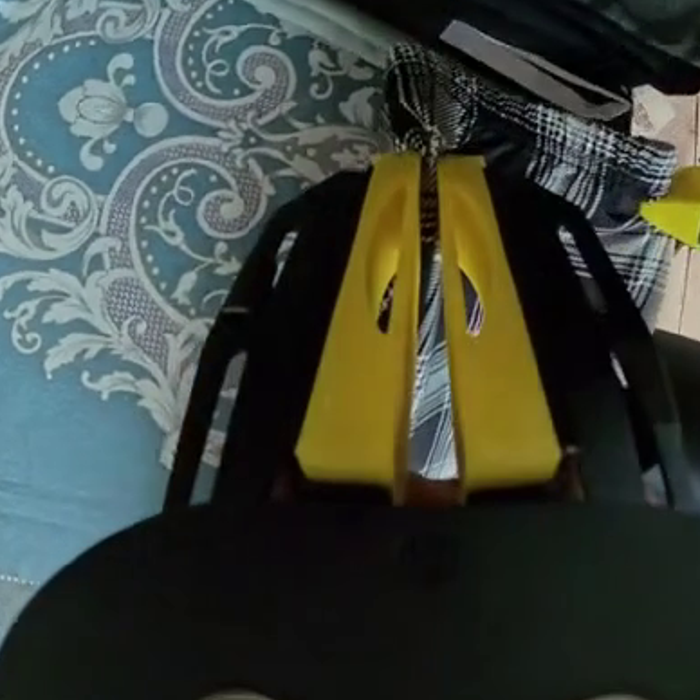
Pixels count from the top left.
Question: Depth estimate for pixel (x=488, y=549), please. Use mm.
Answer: approx. 57 millimetres

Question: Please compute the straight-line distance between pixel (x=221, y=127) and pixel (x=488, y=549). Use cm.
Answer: approx. 24.3 centimetres

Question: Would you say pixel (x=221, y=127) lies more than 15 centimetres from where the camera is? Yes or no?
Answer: yes

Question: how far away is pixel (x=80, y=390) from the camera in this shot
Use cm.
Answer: approx. 25.6 centimetres

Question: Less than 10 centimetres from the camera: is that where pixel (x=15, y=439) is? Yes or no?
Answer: no

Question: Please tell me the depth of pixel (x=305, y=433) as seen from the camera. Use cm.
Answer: approx. 7.5 centimetres

